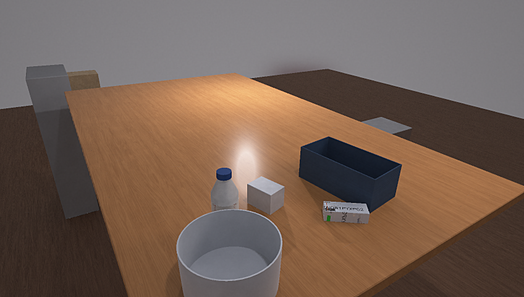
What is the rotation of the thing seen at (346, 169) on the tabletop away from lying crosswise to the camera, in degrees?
49°

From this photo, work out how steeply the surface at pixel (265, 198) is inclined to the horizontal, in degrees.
90°

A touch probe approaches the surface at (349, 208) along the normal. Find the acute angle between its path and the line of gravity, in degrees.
0°

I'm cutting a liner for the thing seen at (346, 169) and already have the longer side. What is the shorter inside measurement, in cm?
11.6 cm

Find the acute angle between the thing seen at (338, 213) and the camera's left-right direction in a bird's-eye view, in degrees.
5°

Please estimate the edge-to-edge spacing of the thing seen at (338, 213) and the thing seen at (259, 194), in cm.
9.5 cm

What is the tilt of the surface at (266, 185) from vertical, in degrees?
90°

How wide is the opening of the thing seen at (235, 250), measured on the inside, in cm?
17.2 cm

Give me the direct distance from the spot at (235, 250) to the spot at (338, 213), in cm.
25.0 cm

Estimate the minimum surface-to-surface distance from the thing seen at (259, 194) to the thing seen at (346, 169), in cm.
13.5 cm

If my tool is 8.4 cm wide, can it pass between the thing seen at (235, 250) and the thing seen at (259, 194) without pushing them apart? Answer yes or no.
yes

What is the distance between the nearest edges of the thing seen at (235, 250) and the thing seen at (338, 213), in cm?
17.8 cm

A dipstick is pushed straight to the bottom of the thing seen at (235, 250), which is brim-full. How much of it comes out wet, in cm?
8.9 cm

